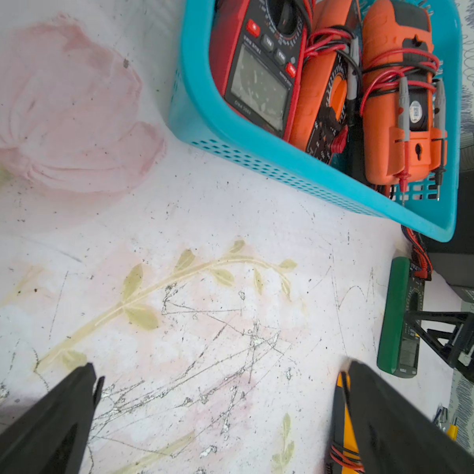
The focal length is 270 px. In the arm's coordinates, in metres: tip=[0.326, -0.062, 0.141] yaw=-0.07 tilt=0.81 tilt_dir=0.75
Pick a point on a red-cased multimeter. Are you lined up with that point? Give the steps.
Red-cased multimeter: pixel (259, 28)
Going straight down, the gripper lands at: (124, 317)
Error right in the image ≈ 0.071 m
Error up in the image ≈ 0.196 m
Image right, in the arm's axes = (cos(yaw), sin(yaw)) = (cos(-0.07), sin(-0.07)) = (0.998, -0.070)
Image up, in the arm's axes = (-sin(yaw), cos(yaw)) = (0.070, 0.998)
Move = error right × image right + error up × image up = 0.071 × (0.998, -0.070) + 0.196 × (0.070, 0.998) = (0.085, 0.191) m
Target = tip + move = (0.326, -0.062) + (0.085, 0.191) = (0.411, 0.129) m
Distance to move = √(0.085² + 0.191²) = 0.209 m
Lined up (within 0.02 m)? 0.209 ≥ 0.02, so no
